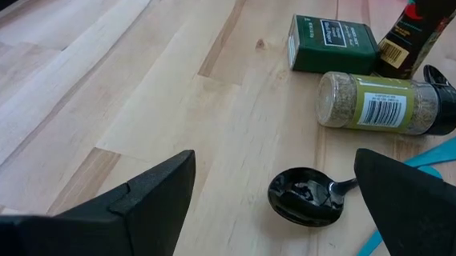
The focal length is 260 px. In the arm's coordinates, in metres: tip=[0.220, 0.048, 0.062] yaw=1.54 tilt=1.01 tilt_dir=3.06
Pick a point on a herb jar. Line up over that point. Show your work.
Herb jar: pixel (411, 107)
Spot straight below the gripper: (257, 216)
Offset right in the picture ≈ 0.115 m
Offset up in the picture ≈ 0.073 m
Picture right, in the arm's axes = (cos(yaw), sin(yaw)) = (cos(1.54), sin(1.54)) = (0.031, 1.000)
Picture up, in the arm's axes = (-sin(yaw), cos(yaw)) = (-1.000, 0.031)
Move = offset right · picture right + offset up · picture up = 0.115 · (0.031, 1.000) + 0.073 · (-1.000, 0.031) = (-0.069, 0.117) m
New position = tip + move = (0.220, 0.048) + (-0.069, 0.117) = (0.151, 0.165) m
Distance to move = √((-0.069)² + 0.117²) = 0.136 m
Lined up before moving (within 0.02 m)? 0.136 ≥ 0.02, so no
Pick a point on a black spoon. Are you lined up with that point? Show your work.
Black spoon: pixel (306, 195)
Spot straight below the gripper: (257, 216)
Offset right in the picture ≈ 0.028 m
Offset up in the picture ≈ 0.007 m
Picture right, in the arm's axes = (cos(yaw), sin(yaw)) = (cos(1.54), sin(1.54)) = (0.031, 1.000)
Picture up, in the arm's axes = (-sin(yaw), cos(yaw)) = (-1.000, 0.031)
Move = offset right · picture right + offset up · picture up = 0.028 · (0.031, 1.000) + 0.007 · (-1.000, 0.031) = (-0.006, 0.028) m
New position = tip + move = (0.220, 0.048) + (-0.006, 0.028) = (0.214, 0.076) m
Distance to move = √((-0.006)² + 0.028²) = 0.029 m
Lined up (within 0.02 m)? 0.029 ≥ 0.02, so no
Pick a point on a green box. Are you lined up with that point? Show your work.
Green box: pixel (332, 45)
Spot straight below the gripper: (257, 216)
Offset right in the picture ≈ 0.069 m
Offset up in the picture ≈ 0.150 m
Picture right, in the arm's axes = (cos(yaw), sin(yaw)) = (cos(1.54), sin(1.54)) = (0.031, 1.000)
Picture up, in the arm's axes = (-sin(yaw), cos(yaw)) = (-1.000, 0.031)
Move = offset right · picture right + offset up · picture up = 0.069 · (0.031, 1.000) + 0.150 · (-1.000, 0.031) = (-0.148, 0.074) m
New position = tip + move = (0.220, 0.048) + (-0.148, 0.074) = (0.072, 0.122) m
Distance to move = √((-0.148)² + 0.074²) = 0.165 m
Lined up (within 0.02 m)? 0.165 ≥ 0.02, so no
